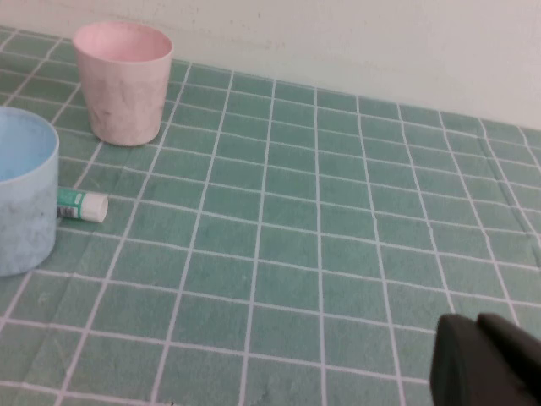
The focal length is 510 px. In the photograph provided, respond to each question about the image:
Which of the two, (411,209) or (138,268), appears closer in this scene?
(138,268)

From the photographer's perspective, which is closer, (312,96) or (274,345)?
(274,345)

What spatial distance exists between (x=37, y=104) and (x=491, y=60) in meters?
0.483

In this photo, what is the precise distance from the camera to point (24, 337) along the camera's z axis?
0.306 metres

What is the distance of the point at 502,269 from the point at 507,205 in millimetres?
94

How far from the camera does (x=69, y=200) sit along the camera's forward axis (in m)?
0.370

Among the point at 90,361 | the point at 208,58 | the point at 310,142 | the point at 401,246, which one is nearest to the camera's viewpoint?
the point at 90,361

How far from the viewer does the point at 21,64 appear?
52.5 centimetres

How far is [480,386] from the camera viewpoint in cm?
8.2

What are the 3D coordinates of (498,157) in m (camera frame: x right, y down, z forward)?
(0.251, -0.057, 0.551)

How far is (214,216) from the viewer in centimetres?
40.9

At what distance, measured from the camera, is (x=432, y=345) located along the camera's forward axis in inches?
13.86

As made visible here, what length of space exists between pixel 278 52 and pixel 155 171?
9.61 inches

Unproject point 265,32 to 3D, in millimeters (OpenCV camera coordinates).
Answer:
(1, -202, 582)

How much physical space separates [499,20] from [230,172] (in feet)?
1.127

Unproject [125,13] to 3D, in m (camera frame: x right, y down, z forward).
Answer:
(-0.156, -0.223, 0.580)

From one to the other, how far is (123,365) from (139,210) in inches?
5.22

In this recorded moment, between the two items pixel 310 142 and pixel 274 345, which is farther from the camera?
pixel 310 142

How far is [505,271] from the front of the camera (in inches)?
16.47

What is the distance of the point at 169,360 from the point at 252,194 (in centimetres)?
17.0

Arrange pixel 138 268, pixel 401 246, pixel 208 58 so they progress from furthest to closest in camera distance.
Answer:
pixel 208 58
pixel 401 246
pixel 138 268

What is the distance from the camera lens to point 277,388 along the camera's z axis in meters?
0.309

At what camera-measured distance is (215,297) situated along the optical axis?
1.155ft
